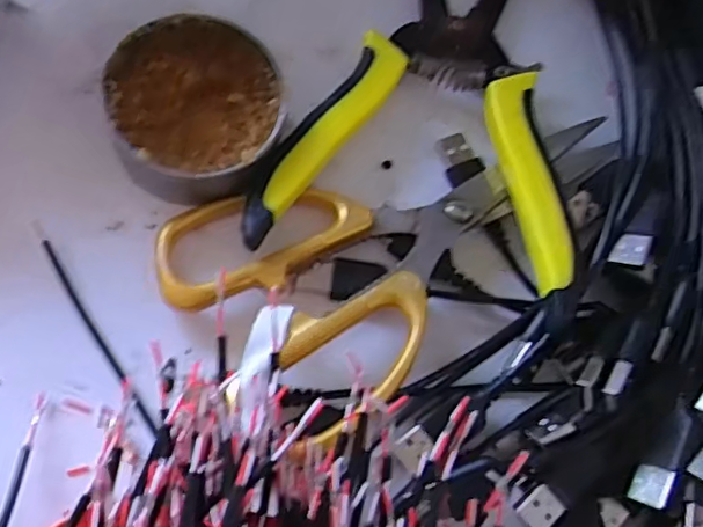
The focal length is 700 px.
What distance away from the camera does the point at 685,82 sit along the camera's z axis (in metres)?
0.28

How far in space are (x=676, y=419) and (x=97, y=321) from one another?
0.643ft

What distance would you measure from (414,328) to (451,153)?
0.08 m

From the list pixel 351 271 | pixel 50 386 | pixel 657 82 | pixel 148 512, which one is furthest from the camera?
pixel 657 82

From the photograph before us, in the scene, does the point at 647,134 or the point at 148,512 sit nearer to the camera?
the point at 148,512

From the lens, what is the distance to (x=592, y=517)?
0.24 metres

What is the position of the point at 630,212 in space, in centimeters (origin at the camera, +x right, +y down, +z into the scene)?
(10.0, -1.9, 26.3)

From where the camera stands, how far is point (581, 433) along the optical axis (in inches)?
9.38

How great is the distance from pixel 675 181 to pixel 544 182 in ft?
0.17

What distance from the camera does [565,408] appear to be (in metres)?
0.25

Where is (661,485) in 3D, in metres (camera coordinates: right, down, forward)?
(0.098, 0.071, 0.237)

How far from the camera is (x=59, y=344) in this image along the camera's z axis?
0.23 meters

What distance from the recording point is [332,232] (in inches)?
9.88

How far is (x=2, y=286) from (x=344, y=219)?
0.12 m

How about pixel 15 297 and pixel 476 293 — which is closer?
pixel 15 297

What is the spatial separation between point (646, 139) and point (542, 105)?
4.1 centimetres

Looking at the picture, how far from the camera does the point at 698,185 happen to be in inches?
10.49

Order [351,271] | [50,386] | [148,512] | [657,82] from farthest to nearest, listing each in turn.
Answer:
[657,82]
[351,271]
[50,386]
[148,512]

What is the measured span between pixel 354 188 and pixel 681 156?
12.2 centimetres

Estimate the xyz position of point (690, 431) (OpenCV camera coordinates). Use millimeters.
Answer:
(108, 54, 238)

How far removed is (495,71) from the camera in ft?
0.92

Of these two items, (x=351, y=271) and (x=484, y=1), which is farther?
(x=484, y=1)

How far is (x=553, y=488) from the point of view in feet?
0.77
